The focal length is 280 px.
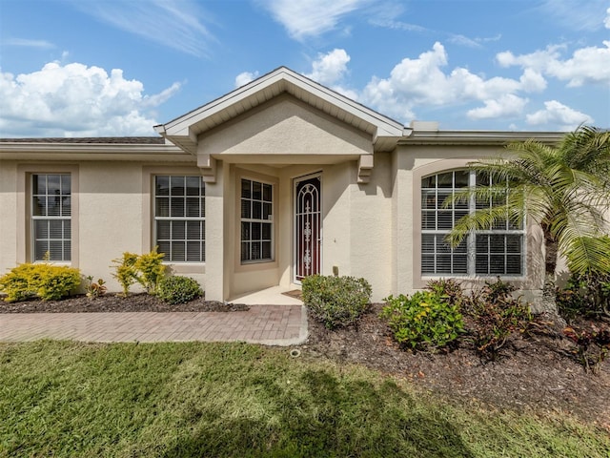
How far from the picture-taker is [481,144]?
6602 millimetres

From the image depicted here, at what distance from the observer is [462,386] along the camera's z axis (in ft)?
12.2

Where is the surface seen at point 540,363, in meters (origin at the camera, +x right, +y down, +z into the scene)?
(3.63, 2.06, 4.23)

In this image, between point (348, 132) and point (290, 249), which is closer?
point (348, 132)

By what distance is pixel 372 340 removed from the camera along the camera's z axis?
4910 millimetres

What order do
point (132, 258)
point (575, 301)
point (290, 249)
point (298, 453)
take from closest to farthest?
1. point (298, 453)
2. point (575, 301)
3. point (132, 258)
4. point (290, 249)

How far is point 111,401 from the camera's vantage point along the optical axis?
3377mm

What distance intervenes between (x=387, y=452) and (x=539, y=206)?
502 cm

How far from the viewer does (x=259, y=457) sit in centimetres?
264

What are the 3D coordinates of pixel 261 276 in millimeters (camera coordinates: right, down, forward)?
(-1345, 1464, 8539)

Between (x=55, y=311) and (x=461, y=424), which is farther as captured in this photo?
(x=55, y=311)

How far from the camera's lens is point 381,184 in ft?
23.1

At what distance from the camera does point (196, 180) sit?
26.7 ft

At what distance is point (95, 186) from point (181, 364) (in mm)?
6444

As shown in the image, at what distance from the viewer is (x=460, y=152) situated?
6.64m

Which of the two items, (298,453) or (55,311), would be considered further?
(55,311)

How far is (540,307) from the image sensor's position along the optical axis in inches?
255

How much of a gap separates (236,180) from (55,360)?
527 cm

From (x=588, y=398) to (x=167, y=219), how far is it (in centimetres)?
928

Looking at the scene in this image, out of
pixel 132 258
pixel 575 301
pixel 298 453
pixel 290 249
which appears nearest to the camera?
pixel 298 453

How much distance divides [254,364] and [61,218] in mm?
7821

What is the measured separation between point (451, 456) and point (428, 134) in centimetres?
586

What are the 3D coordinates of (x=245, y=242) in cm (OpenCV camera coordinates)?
(-178, 41, 823)
